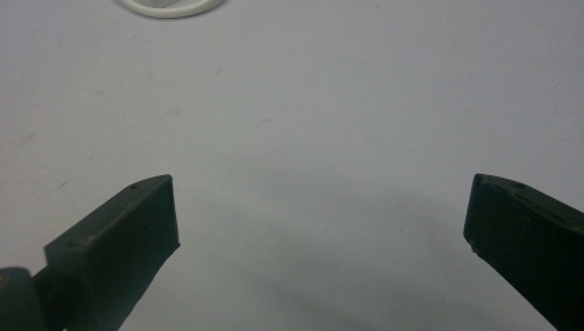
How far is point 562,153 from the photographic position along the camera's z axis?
150 millimetres

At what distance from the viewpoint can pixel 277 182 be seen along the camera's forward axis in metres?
0.151

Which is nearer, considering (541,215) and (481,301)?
(541,215)

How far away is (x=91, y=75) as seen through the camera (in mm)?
214

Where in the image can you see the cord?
(168, 13)

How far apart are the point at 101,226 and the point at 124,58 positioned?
0.669 ft

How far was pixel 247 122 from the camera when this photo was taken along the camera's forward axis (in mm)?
175

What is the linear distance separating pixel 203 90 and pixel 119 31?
0.118 m

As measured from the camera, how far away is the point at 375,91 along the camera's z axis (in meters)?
0.182

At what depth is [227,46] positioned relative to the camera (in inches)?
8.66

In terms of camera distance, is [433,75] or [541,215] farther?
[433,75]

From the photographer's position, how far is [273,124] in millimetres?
173

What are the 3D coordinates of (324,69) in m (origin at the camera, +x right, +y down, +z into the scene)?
(0.022, -0.063, 0.196)

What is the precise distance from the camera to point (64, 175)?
163 mm

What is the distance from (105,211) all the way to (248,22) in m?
0.208

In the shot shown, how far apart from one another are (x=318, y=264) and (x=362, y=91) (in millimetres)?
108

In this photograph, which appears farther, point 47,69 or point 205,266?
point 47,69

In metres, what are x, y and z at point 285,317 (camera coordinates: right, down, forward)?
(-0.002, 0.060, 0.117)
